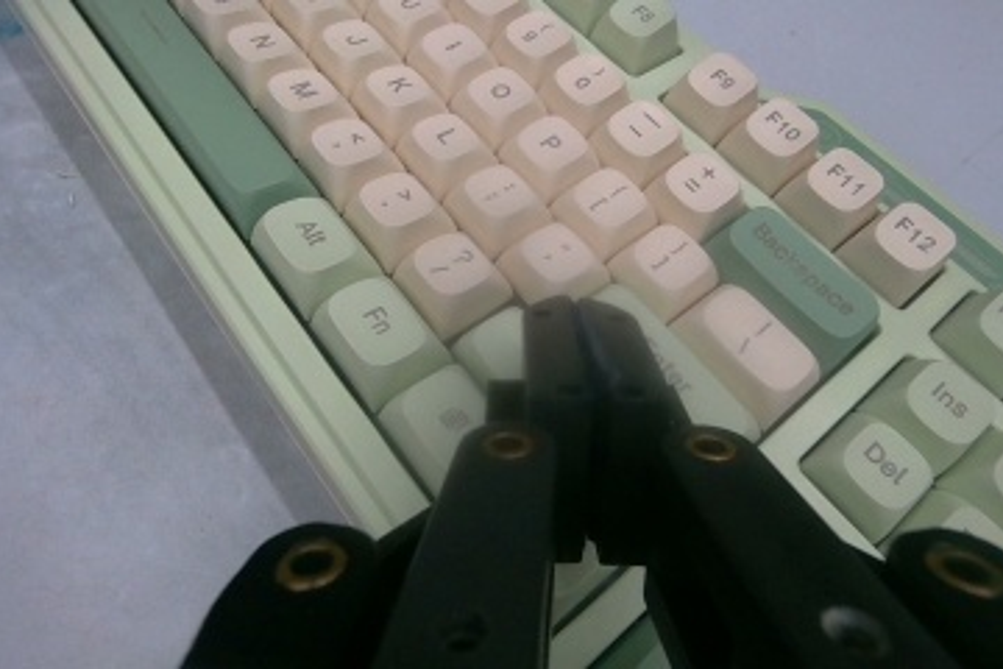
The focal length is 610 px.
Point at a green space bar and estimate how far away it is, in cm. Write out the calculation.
Location: (243, 163)
Edge pixels: (163, 122), (223, 76)
Apparent size = √((223 − 163)² + (122 − 76)²) = 76 px
Actual size ≈ 1.6 cm
Depth = focal length × actual size ÷ apparent size = 610 × 1.6 ÷ 76 = 12.8 cm
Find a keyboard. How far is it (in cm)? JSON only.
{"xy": [410, 163], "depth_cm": 13.3}
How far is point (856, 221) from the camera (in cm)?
13.3
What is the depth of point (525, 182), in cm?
13.0
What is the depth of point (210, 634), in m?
0.052
